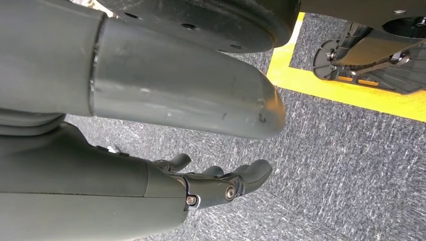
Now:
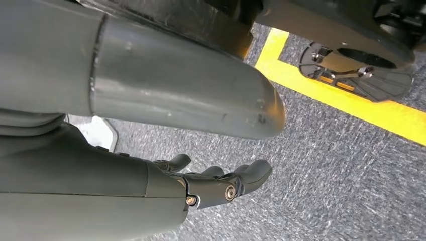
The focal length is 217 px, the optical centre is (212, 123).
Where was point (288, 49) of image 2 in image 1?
[298, 55]
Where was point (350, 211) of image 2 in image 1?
[401, 220]
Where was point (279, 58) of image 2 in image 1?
[290, 65]
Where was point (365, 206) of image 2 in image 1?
[418, 212]
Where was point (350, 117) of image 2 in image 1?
[379, 114]
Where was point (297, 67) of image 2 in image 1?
[310, 70]
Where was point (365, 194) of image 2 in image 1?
[415, 198]
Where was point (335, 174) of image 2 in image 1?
[374, 179]
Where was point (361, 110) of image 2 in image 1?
[391, 105]
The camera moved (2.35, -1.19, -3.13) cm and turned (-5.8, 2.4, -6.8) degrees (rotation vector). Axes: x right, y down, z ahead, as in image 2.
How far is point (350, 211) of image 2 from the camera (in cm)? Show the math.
Same point in image 1: (401, 220)
Lens distortion: small
Corrected for the turn = (401, 220) rotated by (5.8, -2.4, 6.8) degrees = (368, 211)
Disparity in x = 368 - 350 = 18 px
Pixels from centre = 368 - 212 = 156 px
Depth = (focal length * move right - pixels from centre * move ahead) / disparity = (217 * 2.35 - 156 * (-3.13)) / 18 = (509.95 - (-488.28)) / 18 = 998.23 / 18 = 55.5 cm
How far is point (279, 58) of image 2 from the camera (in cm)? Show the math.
Same point in image 1: (290, 65)
Lens distortion: small
Corrected for the turn = (290, 65) rotated by (5.8, -2.4, 6.8) degrees = (290, 51)
Disparity in x = 290 - 279 = 11 px
Pixels from centre = 290 - 212 = 78 px
Depth = (focal length * move right - pixels from centre * move ahead) / disparity = (217 * 2.35 - 78 * (-3.13)) / 11 = (509.95 - (-244.14)) / 11 = 754.09 / 11 = 68.6 cm
